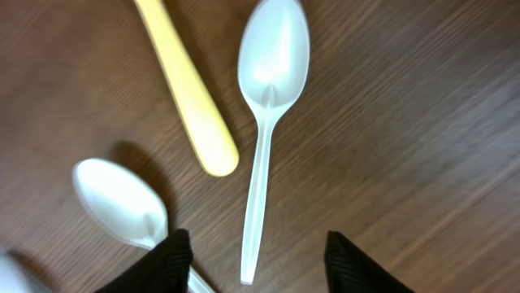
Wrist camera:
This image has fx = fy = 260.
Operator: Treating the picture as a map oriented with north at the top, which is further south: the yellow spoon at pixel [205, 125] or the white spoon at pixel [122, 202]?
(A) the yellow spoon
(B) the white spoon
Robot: (B)
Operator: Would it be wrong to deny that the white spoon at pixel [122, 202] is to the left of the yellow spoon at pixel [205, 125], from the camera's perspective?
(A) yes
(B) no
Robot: (A)
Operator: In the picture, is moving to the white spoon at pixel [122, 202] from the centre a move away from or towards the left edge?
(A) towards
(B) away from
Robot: (A)
